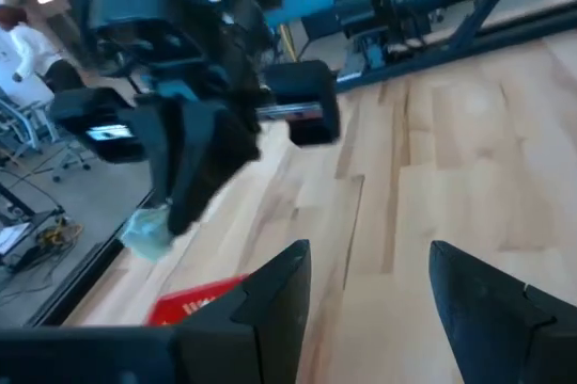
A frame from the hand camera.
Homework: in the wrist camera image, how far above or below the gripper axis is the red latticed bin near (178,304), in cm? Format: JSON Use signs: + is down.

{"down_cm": 13.4}

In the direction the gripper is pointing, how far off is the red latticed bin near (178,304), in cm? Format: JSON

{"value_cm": 14.9}

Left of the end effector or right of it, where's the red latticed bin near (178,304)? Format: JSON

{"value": "left"}

